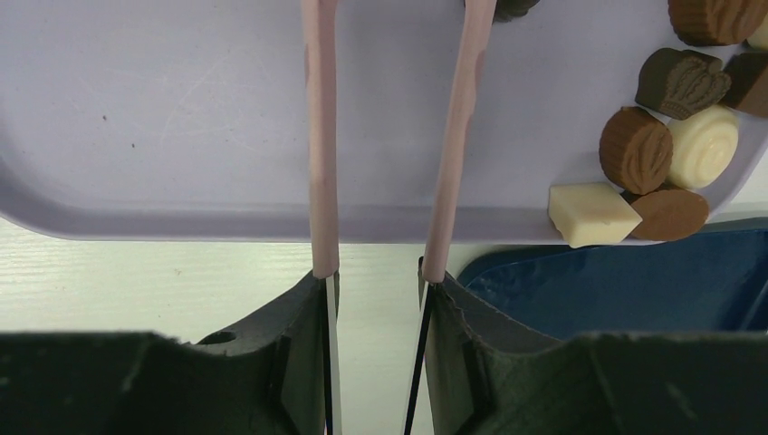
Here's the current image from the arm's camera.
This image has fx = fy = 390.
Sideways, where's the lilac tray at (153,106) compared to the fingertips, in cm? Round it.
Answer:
8 centimeters left
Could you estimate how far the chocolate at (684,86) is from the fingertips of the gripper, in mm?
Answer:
128 millimeters
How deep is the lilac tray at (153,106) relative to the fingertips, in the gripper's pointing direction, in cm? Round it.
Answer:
4 centimeters
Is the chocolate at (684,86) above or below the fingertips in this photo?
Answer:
above
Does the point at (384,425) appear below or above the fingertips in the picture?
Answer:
below
